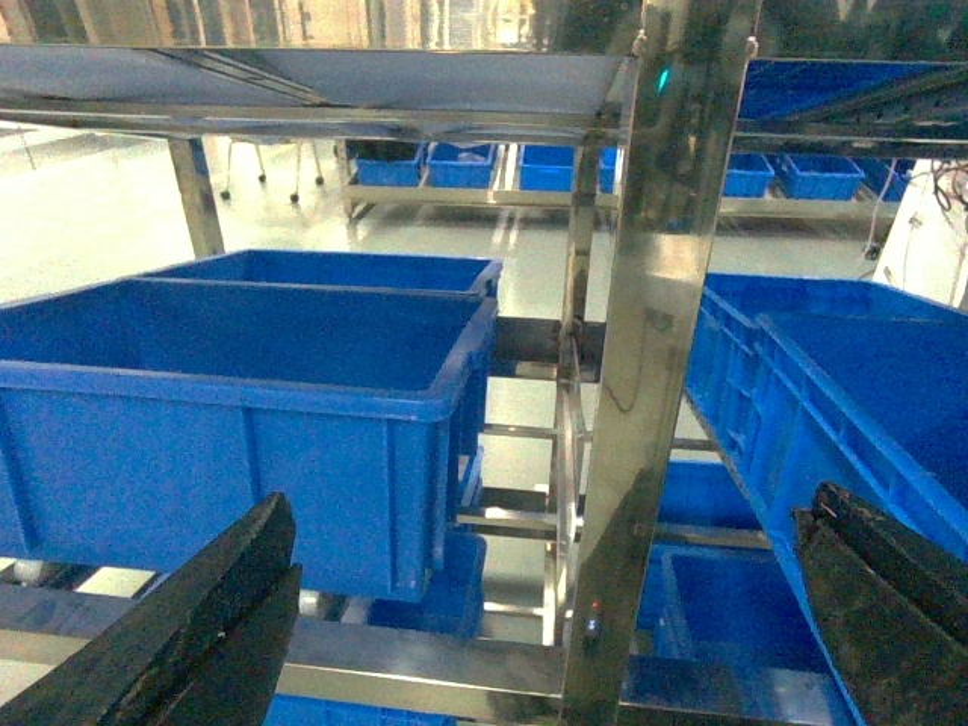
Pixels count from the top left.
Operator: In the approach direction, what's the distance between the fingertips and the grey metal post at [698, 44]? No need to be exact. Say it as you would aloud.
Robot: One hundred fifty-nine millimetres.
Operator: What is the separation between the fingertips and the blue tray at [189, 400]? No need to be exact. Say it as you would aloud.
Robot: Three hundred seventy-five millimetres.
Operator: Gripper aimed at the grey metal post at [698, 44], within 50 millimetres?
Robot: No.
